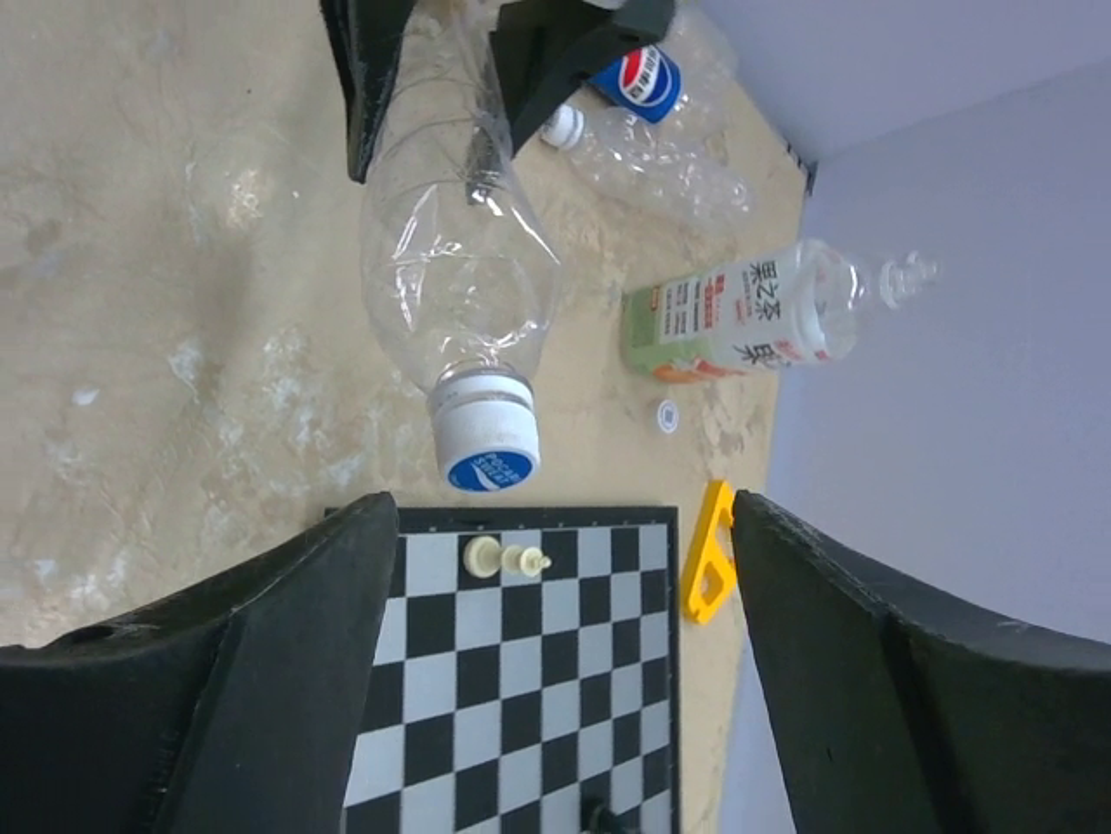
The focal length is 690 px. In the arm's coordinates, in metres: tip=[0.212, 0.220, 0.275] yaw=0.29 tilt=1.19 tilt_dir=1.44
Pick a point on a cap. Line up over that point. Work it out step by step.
Cap: at (483, 417)
Where the gripper would land: (183, 512)
Error right in the image ≈ 0.012 m
Error up in the image ≈ 0.026 m
Image right, in the arm's axes = (cos(yaw), sin(yaw)) = (cos(0.29), sin(0.29)) = (0.958, 0.286)
Image up, in the arm's axes = (-sin(yaw), cos(yaw)) = (-0.286, 0.958)
Move = error right × image right + error up × image up = 0.012 × (0.958, 0.286) + 0.026 × (-0.286, 0.958) = (0.004, 0.028) m
Goal = tip + move = (0.212, 0.220) + (0.004, 0.028) = (0.216, 0.248) m
Distance to move = √(0.004² + 0.028²) = 0.028 m
Lined up already (within 0.02 m)? 0.028 ≥ 0.02, so no
